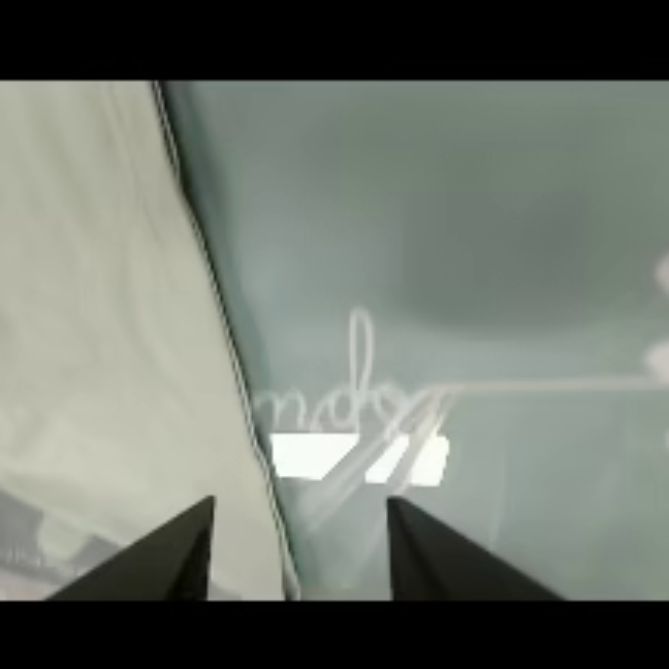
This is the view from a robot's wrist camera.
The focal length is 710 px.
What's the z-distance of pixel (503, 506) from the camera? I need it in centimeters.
about 21.5 centimetres

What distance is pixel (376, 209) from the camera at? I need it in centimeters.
about 19.2 centimetres

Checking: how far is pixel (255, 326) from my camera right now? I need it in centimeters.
about 23.6 centimetres

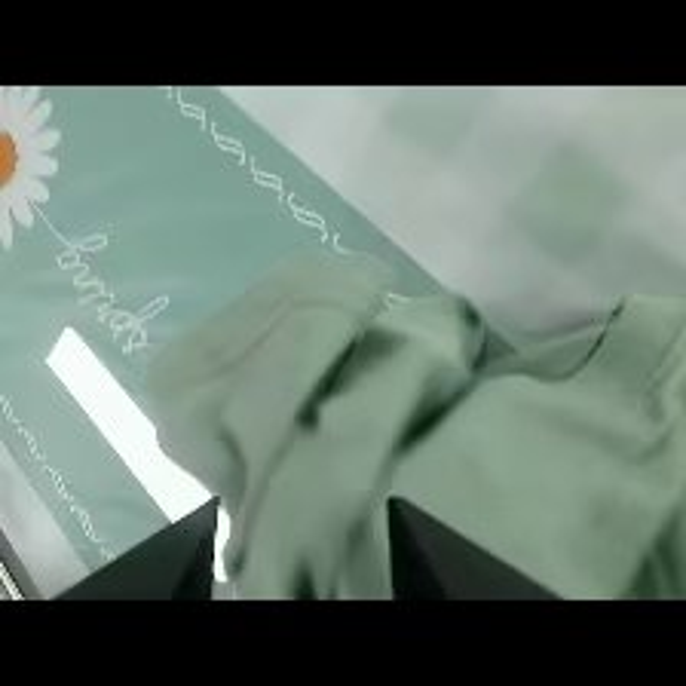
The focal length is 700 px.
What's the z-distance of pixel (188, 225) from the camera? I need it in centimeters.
about 40.5 centimetres

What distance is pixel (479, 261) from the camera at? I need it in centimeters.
about 31.3 centimetres

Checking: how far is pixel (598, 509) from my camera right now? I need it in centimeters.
about 27.4 centimetres

